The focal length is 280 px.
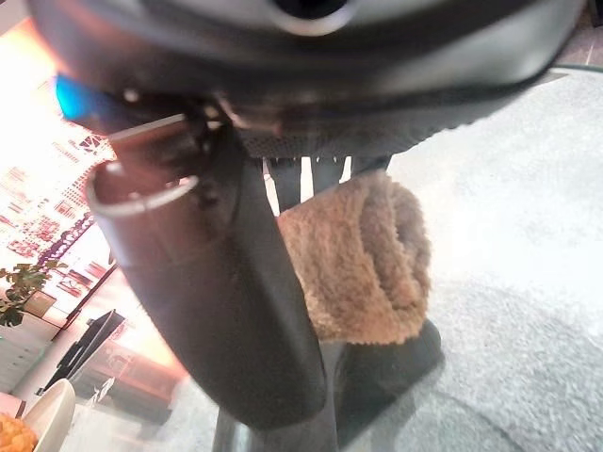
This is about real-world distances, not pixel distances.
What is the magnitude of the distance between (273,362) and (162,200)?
0.046 meters

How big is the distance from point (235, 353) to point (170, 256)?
0.094 feet

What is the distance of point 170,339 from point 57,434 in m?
0.369

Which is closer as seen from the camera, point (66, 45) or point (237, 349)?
point (66, 45)

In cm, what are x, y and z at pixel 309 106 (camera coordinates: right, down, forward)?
(0.1, -2.1, 4.6)

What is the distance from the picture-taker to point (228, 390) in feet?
0.230

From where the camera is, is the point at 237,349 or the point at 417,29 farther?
the point at 237,349

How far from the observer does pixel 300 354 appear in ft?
0.234

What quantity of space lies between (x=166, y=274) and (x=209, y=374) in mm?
30

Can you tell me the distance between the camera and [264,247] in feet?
0.188

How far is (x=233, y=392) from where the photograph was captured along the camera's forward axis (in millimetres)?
71

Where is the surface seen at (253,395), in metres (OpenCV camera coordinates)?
(-0.012, 0.041, 0.073)

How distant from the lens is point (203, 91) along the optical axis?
0.043m

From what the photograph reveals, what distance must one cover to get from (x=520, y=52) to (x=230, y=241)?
5.6 cm

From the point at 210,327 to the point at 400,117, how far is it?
55 millimetres

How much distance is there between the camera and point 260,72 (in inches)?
1.60

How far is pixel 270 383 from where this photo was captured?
0.072 m

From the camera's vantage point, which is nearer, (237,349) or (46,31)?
(46,31)

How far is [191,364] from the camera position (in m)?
0.065

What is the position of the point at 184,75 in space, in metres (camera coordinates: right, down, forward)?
(-0.017, -0.023, 0.041)

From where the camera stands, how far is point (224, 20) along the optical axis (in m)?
0.036
